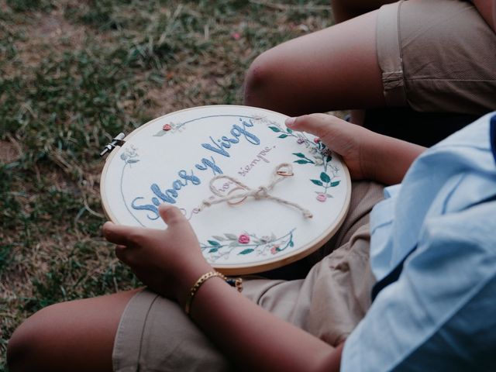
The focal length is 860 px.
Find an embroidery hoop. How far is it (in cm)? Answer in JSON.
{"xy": [230, 221], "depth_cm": 72.5}
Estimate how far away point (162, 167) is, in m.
0.766
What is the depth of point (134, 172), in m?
0.760
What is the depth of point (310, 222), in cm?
72.4
